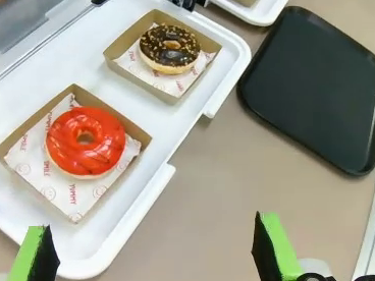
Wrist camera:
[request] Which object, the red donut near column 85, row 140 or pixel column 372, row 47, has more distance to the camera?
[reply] pixel column 372, row 47
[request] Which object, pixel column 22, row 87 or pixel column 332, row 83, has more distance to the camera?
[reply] pixel column 332, row 83
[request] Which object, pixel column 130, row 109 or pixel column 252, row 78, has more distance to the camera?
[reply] pixel column 252, row 78
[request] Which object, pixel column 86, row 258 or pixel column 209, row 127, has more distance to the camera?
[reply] pixel column 209, row 127
